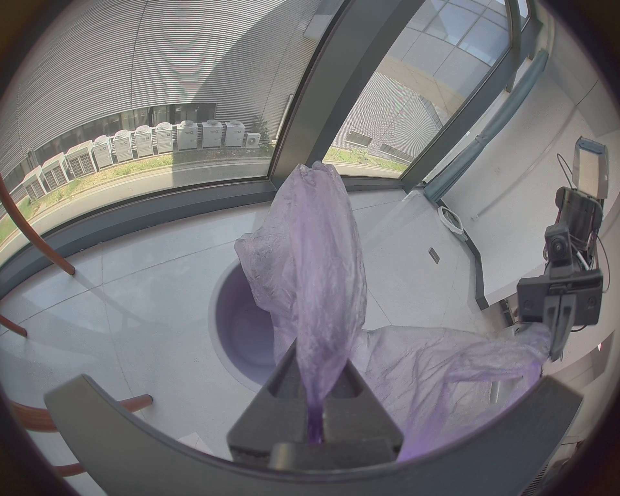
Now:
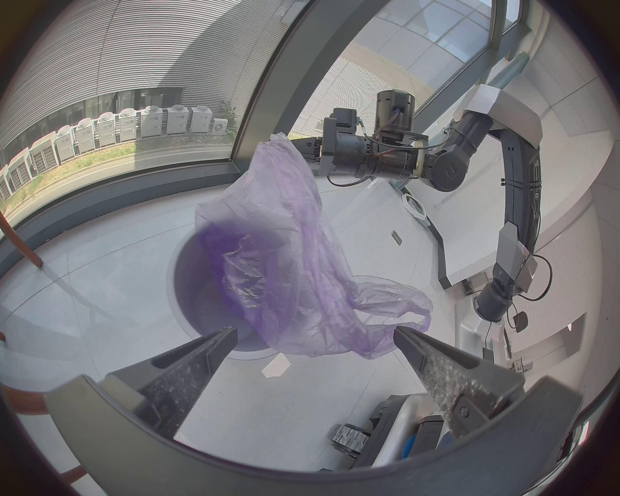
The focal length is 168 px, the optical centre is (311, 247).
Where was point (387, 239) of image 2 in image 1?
[423, 257]
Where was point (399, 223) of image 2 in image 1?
[436, 238]
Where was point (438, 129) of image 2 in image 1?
[472, 138]
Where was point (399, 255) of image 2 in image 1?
[436, 274]
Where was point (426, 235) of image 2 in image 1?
[463, 251]
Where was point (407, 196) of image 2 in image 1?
[443, 208]
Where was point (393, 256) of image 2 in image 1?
[431, 276]
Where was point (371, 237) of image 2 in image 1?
[408, 256]
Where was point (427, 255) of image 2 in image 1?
[464, 273]
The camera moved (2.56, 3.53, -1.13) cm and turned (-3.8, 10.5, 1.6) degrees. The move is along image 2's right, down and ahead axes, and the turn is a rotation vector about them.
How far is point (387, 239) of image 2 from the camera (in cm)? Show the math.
In image 1: (423, 257)
Lens distortion: too large to triangulate
Depth ≈ 113.6 cm
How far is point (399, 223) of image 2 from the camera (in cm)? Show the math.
In image 1: (436, 238)
Lens distortion: too large to triangulate
Depth ≈ 149.4 cm
